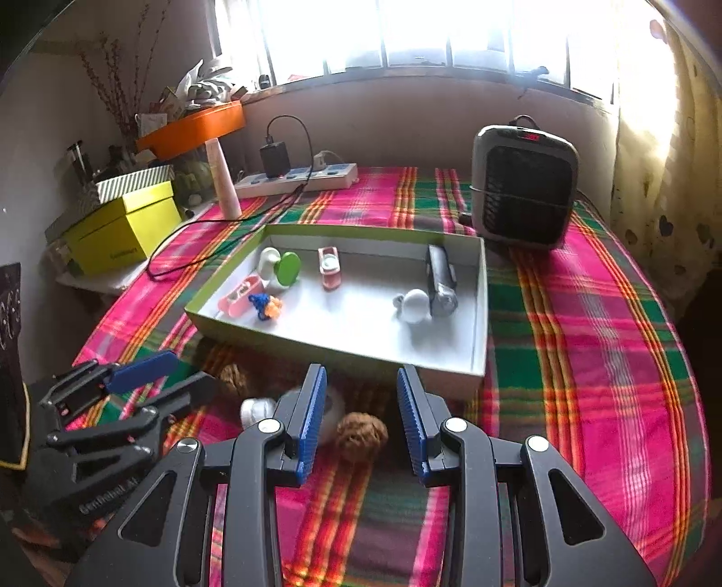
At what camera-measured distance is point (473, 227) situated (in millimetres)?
295

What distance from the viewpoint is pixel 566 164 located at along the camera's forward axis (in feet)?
0.62

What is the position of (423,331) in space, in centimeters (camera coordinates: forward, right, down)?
(21.2, 5.0, 2.2)

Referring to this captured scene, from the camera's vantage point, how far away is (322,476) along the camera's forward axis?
14.3cm

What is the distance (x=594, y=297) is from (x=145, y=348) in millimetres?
482

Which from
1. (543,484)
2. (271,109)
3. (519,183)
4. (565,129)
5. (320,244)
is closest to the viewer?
(543,484)

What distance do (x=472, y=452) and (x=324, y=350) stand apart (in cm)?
12.0

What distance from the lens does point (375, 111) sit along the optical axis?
1.654 feet

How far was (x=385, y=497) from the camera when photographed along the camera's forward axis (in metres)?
0.13

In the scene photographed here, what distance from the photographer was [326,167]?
18.79 inches

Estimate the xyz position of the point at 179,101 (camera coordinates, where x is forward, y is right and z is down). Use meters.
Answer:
(0.385, -0.387, -0.436)

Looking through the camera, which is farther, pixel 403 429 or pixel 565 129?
pixel 565 129

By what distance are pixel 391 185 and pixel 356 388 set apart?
0.37 metres

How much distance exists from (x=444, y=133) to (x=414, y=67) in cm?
16.8

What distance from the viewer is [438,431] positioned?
0.07 metres

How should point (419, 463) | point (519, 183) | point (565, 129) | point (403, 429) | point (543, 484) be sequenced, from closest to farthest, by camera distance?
point (543, 484) < point (419, 463) < point (403, 429) < point (519, 183) < point (565, 129)

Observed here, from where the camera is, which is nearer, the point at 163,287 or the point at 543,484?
the point at 543,484

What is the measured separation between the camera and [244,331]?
192 mm

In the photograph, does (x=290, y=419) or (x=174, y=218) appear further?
(x=174, y=218)

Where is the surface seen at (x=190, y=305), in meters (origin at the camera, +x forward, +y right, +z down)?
(0.217, -0.151, 0.003)

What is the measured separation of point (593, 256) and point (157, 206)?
716 mm

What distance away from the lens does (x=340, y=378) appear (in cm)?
19.1

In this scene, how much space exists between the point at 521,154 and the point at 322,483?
0.32 m
